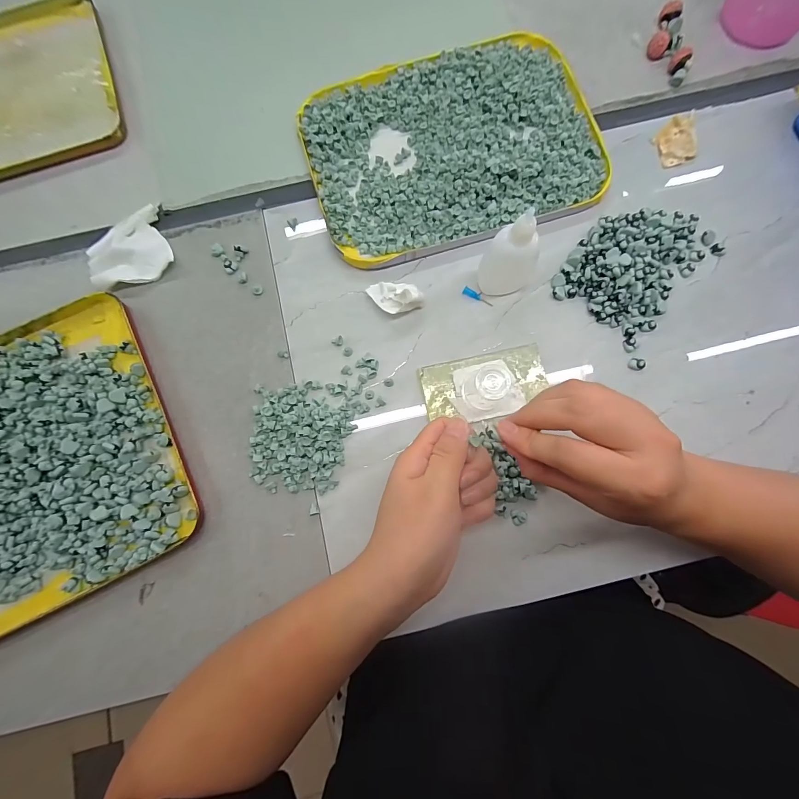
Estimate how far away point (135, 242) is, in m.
0.334
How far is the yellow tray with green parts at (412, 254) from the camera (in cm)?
34.4
